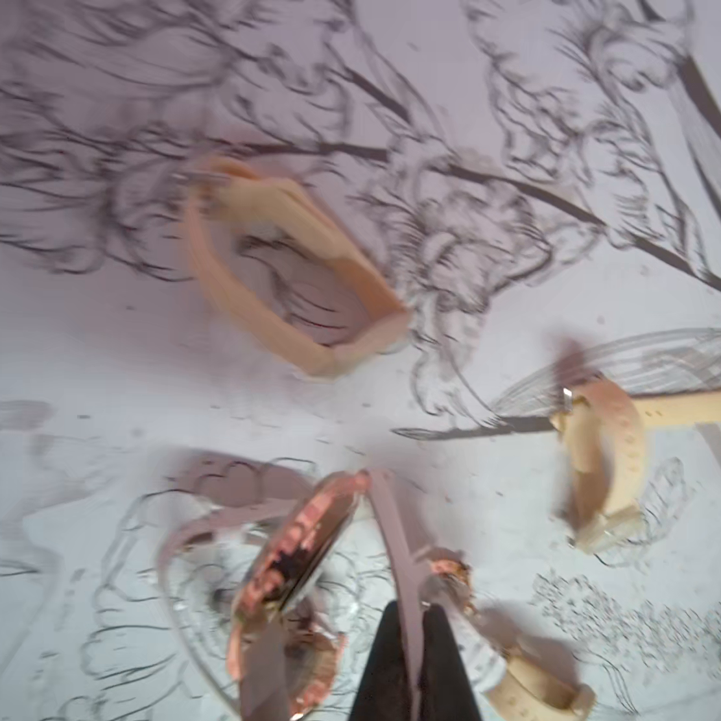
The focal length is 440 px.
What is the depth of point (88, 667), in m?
0.145
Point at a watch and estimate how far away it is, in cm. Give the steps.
Pixel: (249, 198)
Opposite edges: (229, 316), (332, 220)
Span in the image = √((332 - 229)² + (316 - 220)²) = 141 px
Real span ≈ 4.3 cm
Distance from the camera = focal length · real span / span in the image = 440 · 4.3 / 141 = 13.4 cm
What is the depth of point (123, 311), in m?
0.132
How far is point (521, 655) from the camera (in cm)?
20.5
